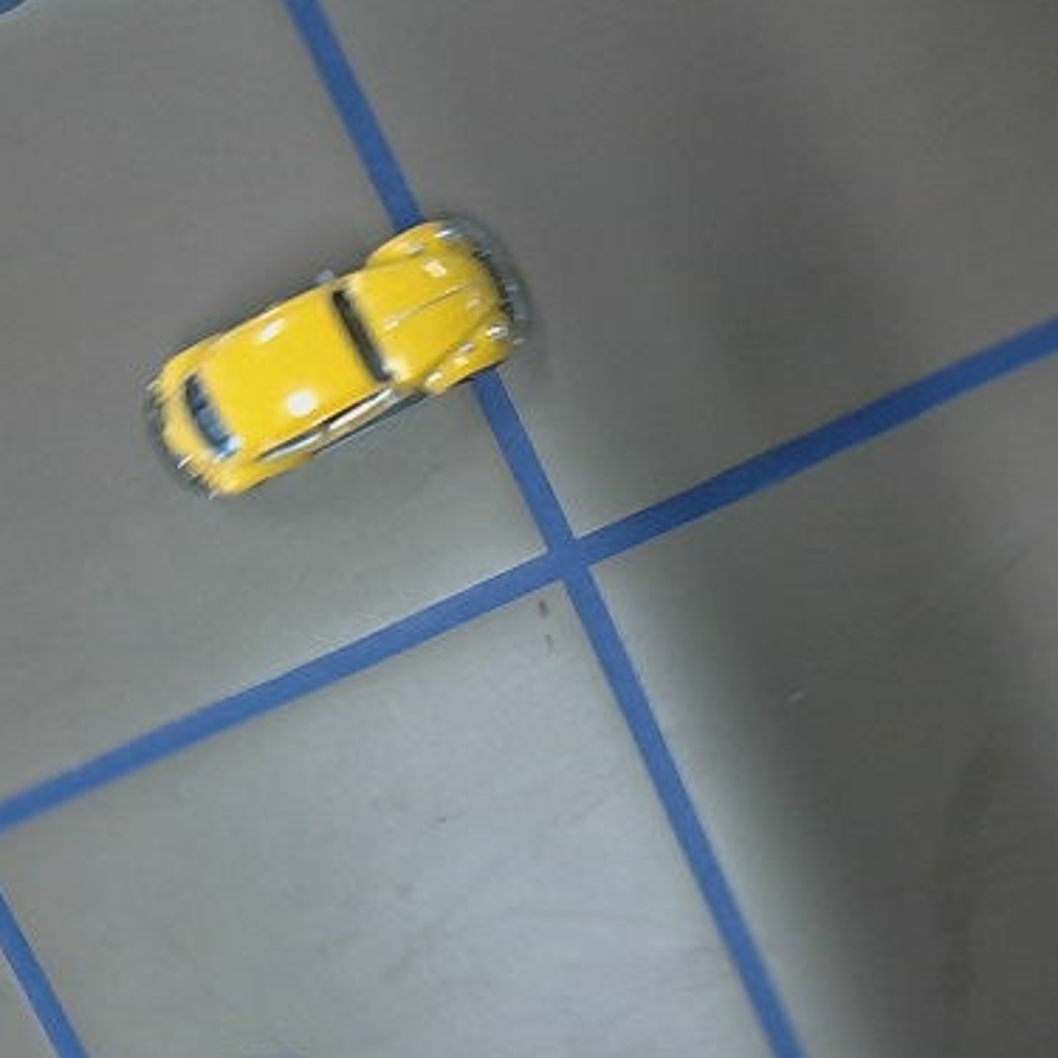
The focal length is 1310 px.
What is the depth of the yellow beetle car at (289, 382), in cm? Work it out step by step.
True size: about 12.5 cm
Endpoints: (161, 450), (508, 267)
Size in the image = sqrt((508 - 161)^2 + (450 - 267)^2) = 392 px
Depth = focal length * true size / size in the image = 1310 * 12.5 / 392 = 41.8 cm
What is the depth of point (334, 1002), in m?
0.471
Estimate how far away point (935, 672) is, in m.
0.438
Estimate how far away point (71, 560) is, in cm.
44.8
